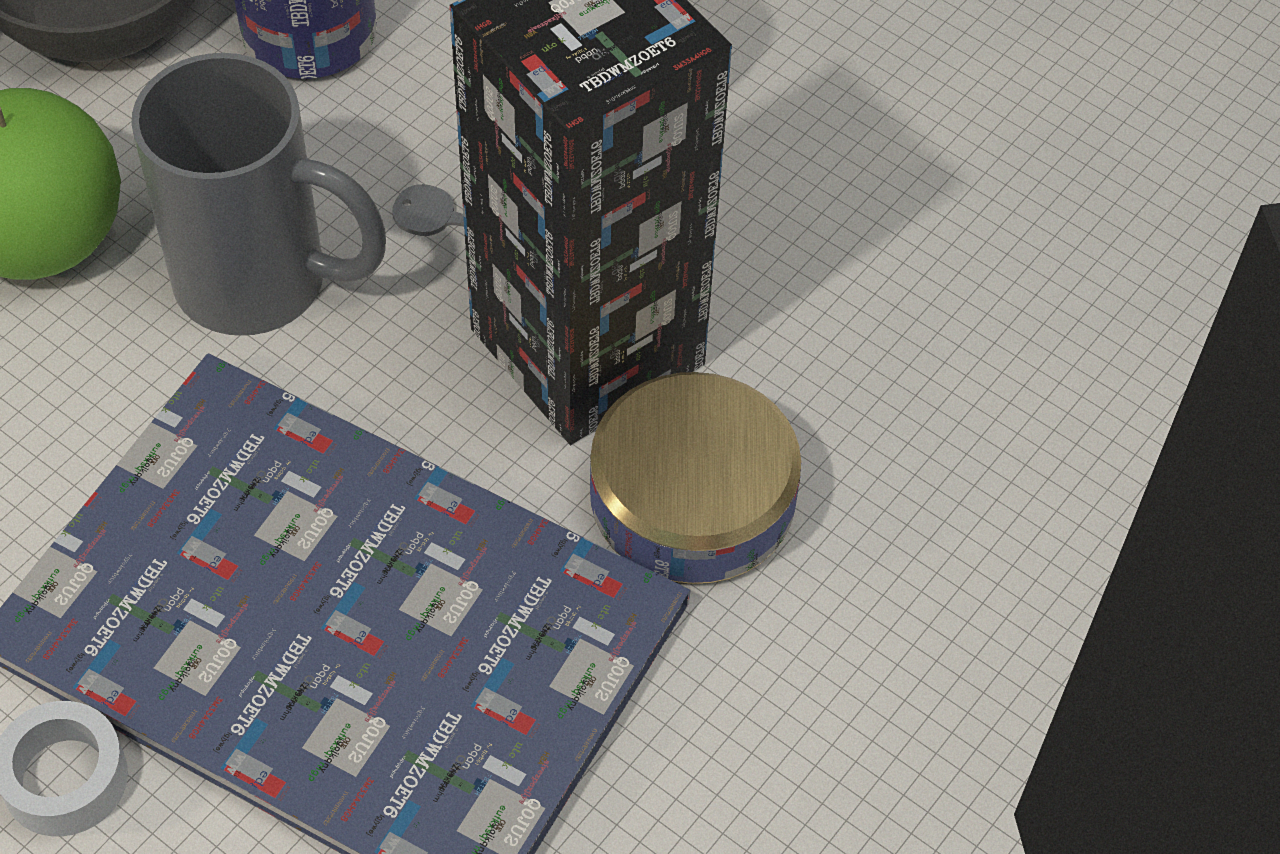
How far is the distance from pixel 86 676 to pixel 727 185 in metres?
0.363

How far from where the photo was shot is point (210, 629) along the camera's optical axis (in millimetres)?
873

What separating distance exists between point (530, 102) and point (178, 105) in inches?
8.15

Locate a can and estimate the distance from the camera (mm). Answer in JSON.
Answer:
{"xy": [694, 476], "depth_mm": 890}

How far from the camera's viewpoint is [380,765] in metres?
0.843

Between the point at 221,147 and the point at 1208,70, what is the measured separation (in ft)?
1.527

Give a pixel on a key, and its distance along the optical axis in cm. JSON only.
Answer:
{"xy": [425, 210], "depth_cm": 100.2}

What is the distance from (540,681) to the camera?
864 millimetres

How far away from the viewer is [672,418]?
905 mm

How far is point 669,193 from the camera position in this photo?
2.763ft

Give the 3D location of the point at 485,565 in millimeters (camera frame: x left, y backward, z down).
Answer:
(62, -892, 55)

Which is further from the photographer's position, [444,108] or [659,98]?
[444,108]

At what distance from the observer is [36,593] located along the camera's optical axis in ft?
2.887

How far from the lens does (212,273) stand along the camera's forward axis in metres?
0.929

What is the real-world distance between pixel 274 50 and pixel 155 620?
293mm

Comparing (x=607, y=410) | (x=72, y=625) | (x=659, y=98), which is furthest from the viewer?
(x=607, y=410)

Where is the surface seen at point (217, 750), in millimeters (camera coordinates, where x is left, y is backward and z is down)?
(160, -845, 122)

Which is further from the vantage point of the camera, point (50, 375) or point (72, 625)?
point (50, 375)

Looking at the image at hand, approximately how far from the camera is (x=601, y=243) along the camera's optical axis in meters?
0.837
